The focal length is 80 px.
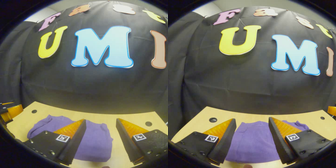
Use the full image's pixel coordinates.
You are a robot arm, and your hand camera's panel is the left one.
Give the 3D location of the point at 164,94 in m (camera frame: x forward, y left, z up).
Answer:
(0.281, -0.543, -0.084)

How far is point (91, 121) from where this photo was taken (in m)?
0.404

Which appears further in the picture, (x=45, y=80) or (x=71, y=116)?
(x=45, y=80)

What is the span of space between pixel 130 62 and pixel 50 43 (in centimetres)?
59.8

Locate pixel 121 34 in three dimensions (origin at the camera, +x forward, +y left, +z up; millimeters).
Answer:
(283, -181, 316)

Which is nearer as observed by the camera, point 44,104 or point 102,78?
point 102,78

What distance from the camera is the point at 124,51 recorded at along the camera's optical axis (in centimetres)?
30.6

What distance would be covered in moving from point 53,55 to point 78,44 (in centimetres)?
21.7

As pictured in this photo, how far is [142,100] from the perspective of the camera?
14.02 inches

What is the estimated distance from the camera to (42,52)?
0.524m

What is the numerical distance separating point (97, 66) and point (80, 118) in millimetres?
374

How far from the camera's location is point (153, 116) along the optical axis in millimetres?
304

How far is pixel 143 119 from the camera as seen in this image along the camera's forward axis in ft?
1.015

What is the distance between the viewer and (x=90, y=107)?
478mm

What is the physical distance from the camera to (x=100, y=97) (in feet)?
1.435

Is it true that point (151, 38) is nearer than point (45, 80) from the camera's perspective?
Yes

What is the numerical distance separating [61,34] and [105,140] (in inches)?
30.86

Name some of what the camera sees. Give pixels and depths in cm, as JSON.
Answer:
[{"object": "table", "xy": [135, 118], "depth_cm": 34.4}, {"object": "purple garment", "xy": [93, 140], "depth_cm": 25.4}]
